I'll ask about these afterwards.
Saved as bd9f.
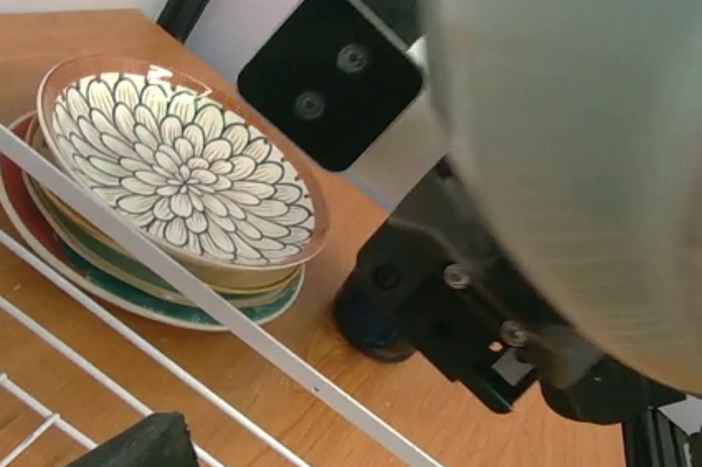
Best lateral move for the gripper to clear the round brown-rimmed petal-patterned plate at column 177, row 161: right.
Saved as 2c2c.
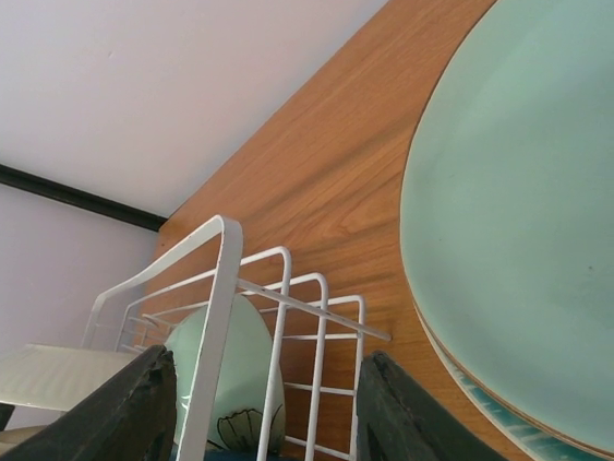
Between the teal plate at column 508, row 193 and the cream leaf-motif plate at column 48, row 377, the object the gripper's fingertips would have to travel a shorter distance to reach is the teal plate.
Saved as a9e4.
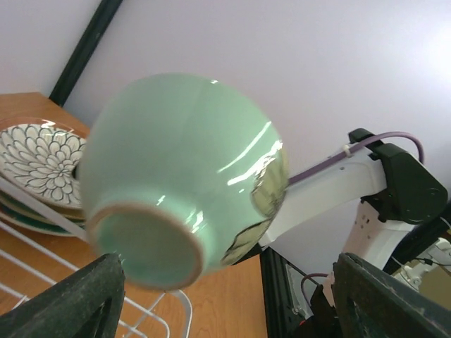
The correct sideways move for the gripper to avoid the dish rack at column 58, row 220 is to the right.
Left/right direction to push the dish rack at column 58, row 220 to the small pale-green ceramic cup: right.
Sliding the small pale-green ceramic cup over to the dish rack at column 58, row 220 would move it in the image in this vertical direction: down.
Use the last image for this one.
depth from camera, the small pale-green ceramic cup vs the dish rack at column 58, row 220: closer
